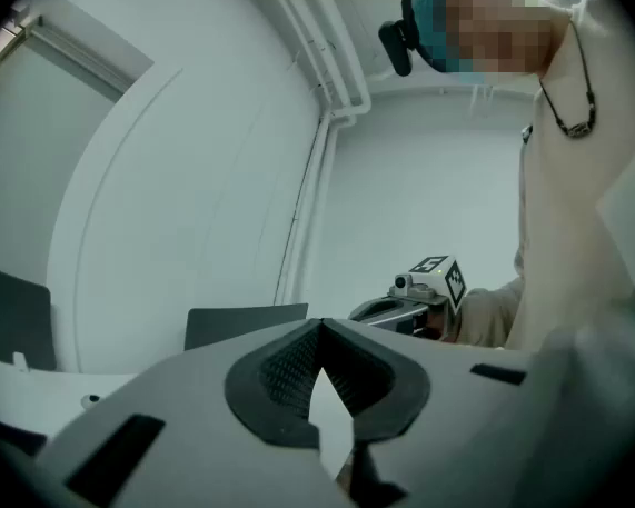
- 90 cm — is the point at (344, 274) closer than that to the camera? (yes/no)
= No.
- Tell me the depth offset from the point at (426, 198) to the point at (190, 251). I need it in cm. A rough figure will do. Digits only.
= -53
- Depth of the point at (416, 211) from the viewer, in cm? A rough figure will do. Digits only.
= 113
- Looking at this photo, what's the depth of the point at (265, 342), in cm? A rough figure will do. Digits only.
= 7
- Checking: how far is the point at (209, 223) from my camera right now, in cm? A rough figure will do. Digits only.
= 65
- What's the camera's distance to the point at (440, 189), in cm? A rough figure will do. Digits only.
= 107
